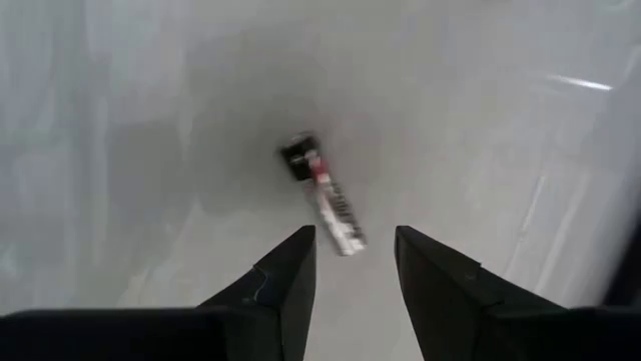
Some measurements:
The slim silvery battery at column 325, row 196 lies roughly 23 millimetres from the fingertips.
